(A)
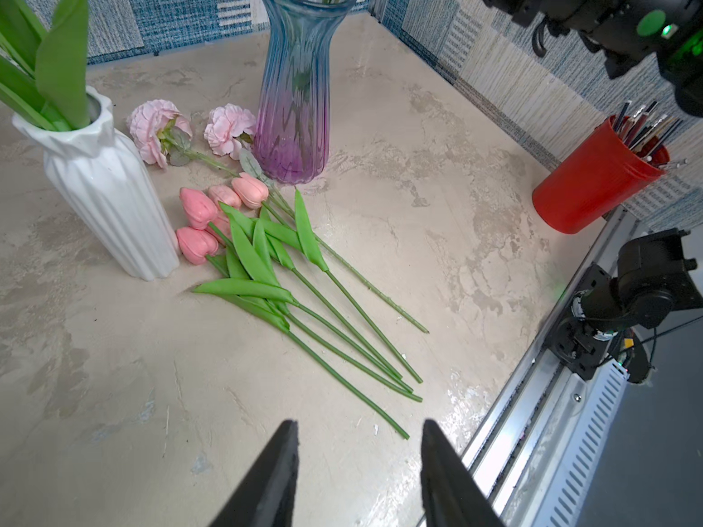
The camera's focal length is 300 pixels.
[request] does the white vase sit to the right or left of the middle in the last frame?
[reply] Left
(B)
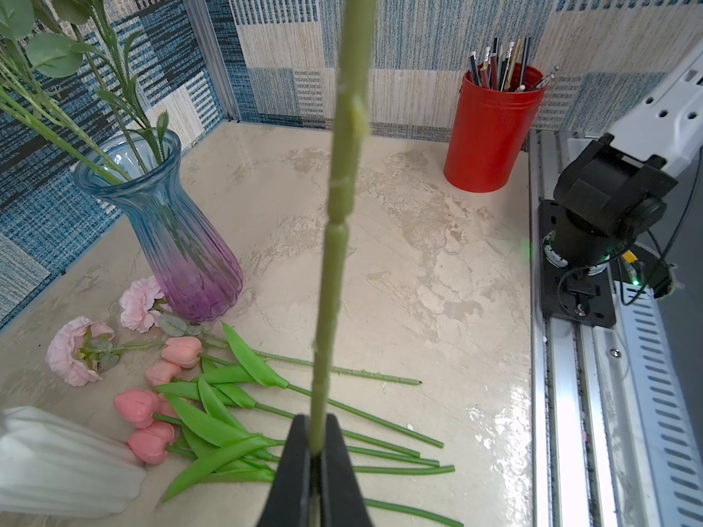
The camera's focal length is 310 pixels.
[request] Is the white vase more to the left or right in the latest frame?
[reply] Left
